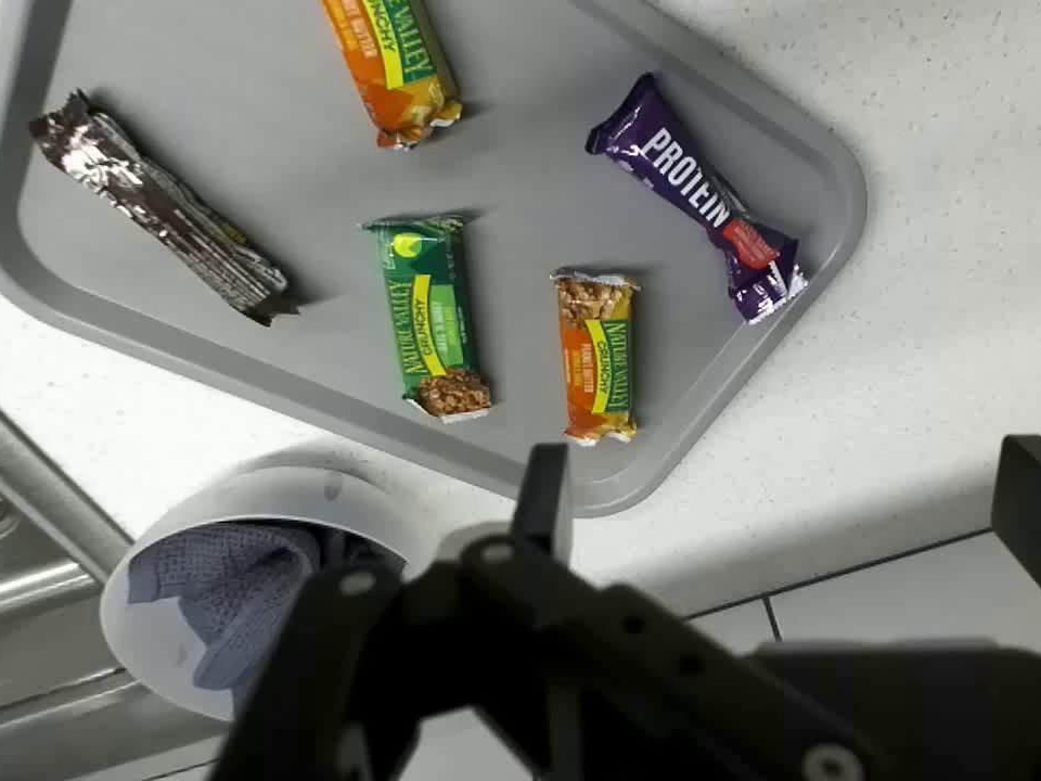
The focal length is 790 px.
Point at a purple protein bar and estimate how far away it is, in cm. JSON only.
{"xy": [644, 139], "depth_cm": 40.1}
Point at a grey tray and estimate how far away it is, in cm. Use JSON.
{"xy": [220, 74], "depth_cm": 37.9}
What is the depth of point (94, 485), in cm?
51.1
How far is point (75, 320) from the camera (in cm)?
42.7
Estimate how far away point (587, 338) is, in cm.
45.9
